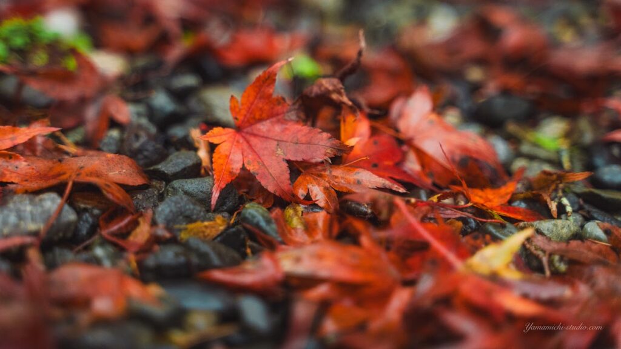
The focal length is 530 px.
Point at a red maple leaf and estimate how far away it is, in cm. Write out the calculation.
Position in the image: (265, 140)
Opposite edges: (213, 154), (328, 134)
Size in the image = sqrt((328 - 213)**2 + (154 - 134)**2) = 117 px
Actual size ~ 4.9 cm
Distance from the camera = focal length * actual size / size in the image = 530 * 4.9 / 117 = 22.2 cm
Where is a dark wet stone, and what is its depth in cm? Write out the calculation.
Position in the image: (185, 259)
Opposite edges: (138, 266), (236, 252)
Size in the image = sqrt((236 - 138)**2 + (266 - 252)**2) = 99 px
Actual size ~ 3.5 cm
Distance from the camera = focal length * actual size / size in the image = 530 * 3.5 / 99 = 18.7 cm
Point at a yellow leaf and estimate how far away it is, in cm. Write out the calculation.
Position in the image: (498, 256)
Opposite edges: (470, 271), (534, 232)
Size in the image = sqrt((534 - 470)**2 + (271 - 232)**2) = 75 px
Actual size ~ 2.6 cm
Distance from the camera = focal length * actual size / size in the image = 530 * 2.6 / 75 = 18.4 cm
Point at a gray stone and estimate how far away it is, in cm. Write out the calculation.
Position in the image: (204, 192)
Opposite edges: (168, 184), (238, 202)
Size in the image = sqrt((238 - 168)**2 + (202 - 184)**2) = 72 px
Actual size ~ 3.1 cm
Distance from the camera = focal length * actual size / size in the image = 530 * 3.1 / 72 = 22.8 cm
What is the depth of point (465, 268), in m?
0.181
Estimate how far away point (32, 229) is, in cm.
19.6
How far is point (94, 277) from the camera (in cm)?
17.2
